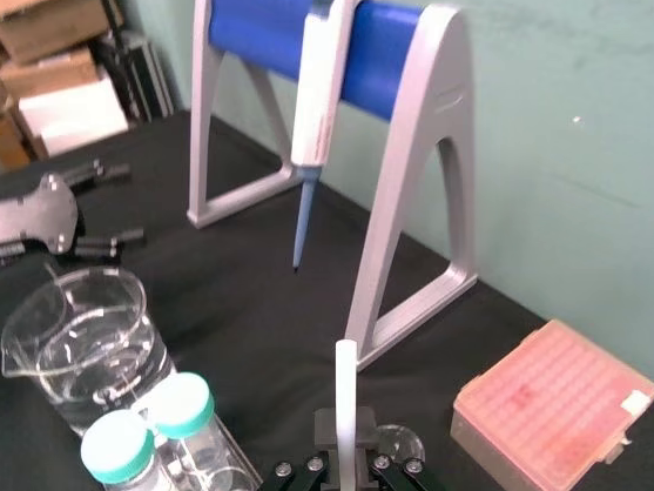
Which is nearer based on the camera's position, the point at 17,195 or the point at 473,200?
the point at 473,200

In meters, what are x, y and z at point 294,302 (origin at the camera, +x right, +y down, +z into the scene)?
(-0.033, 0.058, 0.465)

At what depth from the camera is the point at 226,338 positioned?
1.423 ft

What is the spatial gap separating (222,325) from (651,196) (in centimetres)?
53.6

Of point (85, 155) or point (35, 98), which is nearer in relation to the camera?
point (85, 155)

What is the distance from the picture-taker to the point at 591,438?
0.962 feet

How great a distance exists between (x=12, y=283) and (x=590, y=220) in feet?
2.430

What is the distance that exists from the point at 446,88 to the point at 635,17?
0.367 meters

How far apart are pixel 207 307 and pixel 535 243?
1.761 ft

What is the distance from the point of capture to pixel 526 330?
424 mm

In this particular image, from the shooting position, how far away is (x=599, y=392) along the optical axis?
0.317m

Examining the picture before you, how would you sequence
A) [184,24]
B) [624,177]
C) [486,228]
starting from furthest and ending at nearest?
[184,24], [486,228], [624,177]

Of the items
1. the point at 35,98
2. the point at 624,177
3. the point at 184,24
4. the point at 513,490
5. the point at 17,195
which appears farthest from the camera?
the point at 35,98

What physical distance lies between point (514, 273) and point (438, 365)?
47.0cm

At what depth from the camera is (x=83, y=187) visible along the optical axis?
1.421 ft

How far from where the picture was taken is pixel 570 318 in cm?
76.1

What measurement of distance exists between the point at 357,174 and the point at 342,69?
0.690 metres

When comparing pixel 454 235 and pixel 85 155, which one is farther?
pixel 85 155

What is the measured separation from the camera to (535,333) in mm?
357

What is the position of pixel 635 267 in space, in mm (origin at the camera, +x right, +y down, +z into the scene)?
(420, 30, 632)

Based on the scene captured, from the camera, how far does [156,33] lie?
59.76 inches

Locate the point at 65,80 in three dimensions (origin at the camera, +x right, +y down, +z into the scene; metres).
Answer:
(-0.868, -0.547, 1.512)

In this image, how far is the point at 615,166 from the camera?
0.592m
